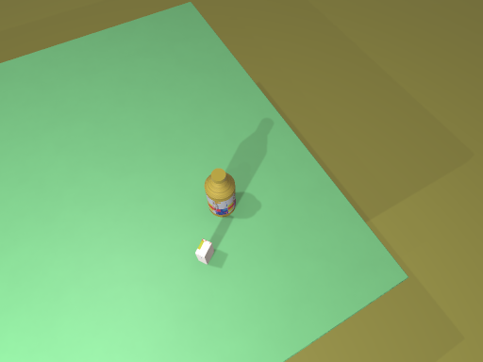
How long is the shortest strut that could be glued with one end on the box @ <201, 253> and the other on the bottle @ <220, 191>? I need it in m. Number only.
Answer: 0.079
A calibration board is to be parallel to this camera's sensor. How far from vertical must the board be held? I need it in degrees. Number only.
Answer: 62
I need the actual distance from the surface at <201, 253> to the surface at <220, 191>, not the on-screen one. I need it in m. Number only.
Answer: 0.131
